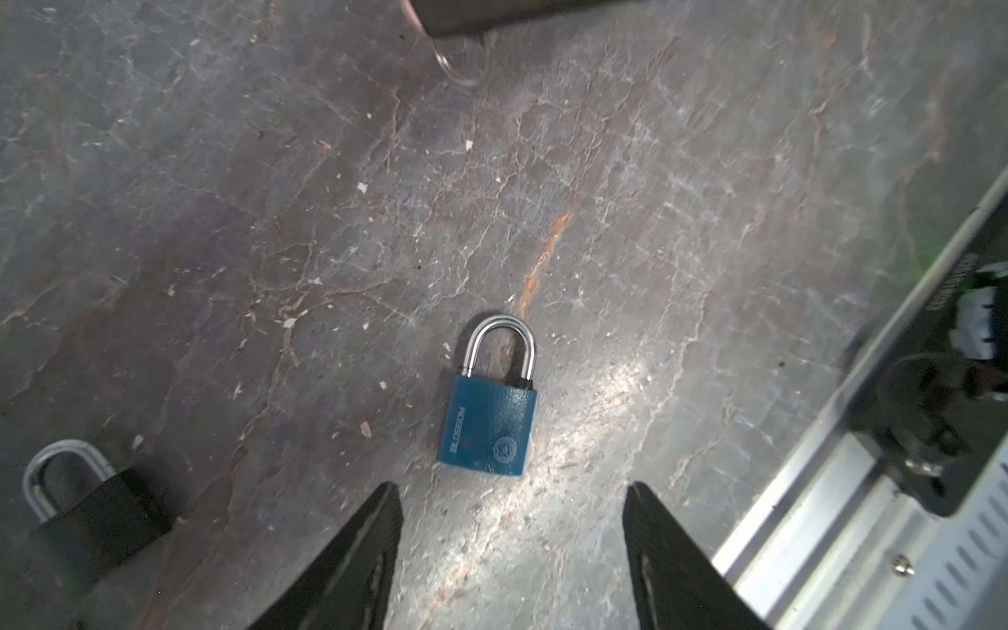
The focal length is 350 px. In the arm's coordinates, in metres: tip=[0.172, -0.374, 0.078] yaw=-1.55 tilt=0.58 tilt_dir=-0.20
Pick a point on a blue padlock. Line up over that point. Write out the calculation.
Blue padlock: pixel (487, 426)
Spot straight below the gripper: (489, 448)
Gap right in the image: about -0.001 m
Gap up in the image: about 0.008 m
Image right, in the arm's axes = (cos(yaw), sin(yaw)) = (cos(-1.55), sin(-1.55)) = (0.021, -1.000)
Image up, in the arm's axes = (-sin(yaw), cos(yaw)) = (1.000, 0.021)
Move = gap right * image right + gap up * image up = -0.001 * (0.021, -1.000) + 0.008 * (1.000, 0.021) = (0.008, 0.001) m
Goal = tip + move = (0.172, -0.374) + (0.008, 0.001) = (0.180, -0.373) m
Length of the move = sqrt(0.008^2 + 0.001^2) = 0.008 m
Lined up before the move (within 0.02 m)? 0.008 < 0.02, so yes
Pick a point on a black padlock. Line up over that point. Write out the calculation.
Black padlock: pixel (92, 524)
Spot straight below the gripper: (489, 448)
Gap right in the image: about -0.145 m
Gap up in the image: about -0.021 m
Image right, in the arm's axes = (cos(yaw), sin(yaw)) = (cos(-1.55), sin(-1.55)) = (0.021, -1.000)
Image up, in the arm's axes = (-sin(yaw), cos(yaw)) = (1.000, 0.021)
Move = gap right * image right + gap up * image up = -0.145 * (0.021, -1.000) + (-0.021) * (1.000, 0.021) = (-0.024, 0.145) m
Goal = tip + move = (0.172, -0.374) + (-0.024, 0.145) = (0.148, -0.229) m
Length of the move = sqrt((-0.024)^2 + 0.145^2) = 0.147 m
Lined up before the move (within 0.02 m)? 0.147 >= 0.02, so no
